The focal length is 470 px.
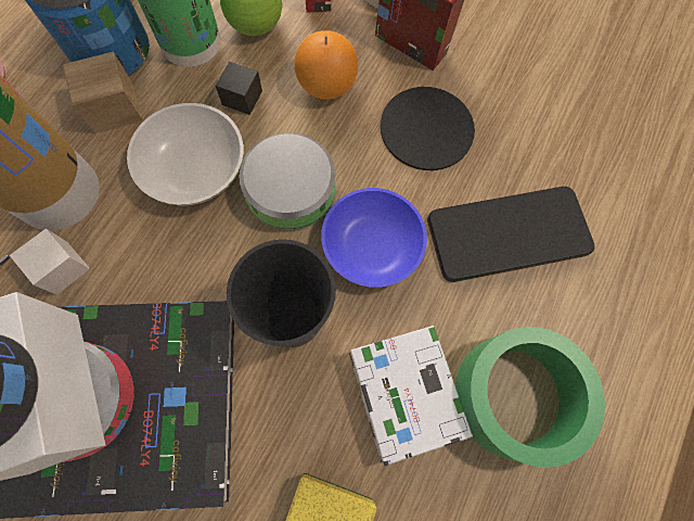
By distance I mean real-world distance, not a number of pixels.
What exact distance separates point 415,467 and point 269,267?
0.648ft

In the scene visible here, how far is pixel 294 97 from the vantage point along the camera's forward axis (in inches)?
18.86

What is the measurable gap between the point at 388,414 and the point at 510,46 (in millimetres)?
403

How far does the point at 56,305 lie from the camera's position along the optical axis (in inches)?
16.04

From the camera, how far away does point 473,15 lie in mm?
518

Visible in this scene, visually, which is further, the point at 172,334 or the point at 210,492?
the point at 172,334

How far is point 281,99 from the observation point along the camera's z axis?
0.478 m

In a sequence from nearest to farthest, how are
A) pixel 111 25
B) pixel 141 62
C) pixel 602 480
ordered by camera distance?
pixel 602 480
pixel 111 25
pixel 141 62

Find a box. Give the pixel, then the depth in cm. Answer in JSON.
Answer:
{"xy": [409, 395], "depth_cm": 36.8}

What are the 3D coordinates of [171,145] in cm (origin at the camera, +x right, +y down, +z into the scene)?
(-16.8, -10.9, 45.2)

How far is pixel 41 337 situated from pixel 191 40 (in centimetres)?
30.9

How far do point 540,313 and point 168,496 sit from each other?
13.26 inches

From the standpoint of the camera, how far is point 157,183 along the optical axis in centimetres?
43.5

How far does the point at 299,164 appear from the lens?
1.368 feet

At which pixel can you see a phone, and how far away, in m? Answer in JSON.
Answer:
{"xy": [509, 233], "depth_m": 0.433}

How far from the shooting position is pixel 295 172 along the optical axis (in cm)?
41.5

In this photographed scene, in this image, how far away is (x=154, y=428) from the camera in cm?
36.1

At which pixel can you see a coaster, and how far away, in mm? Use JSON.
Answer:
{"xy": [427, 128], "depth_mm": 468}

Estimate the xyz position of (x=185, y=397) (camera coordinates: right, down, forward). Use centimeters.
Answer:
(-12.6, 10.7, 36.9)

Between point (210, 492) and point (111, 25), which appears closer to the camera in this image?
point (210, 492)
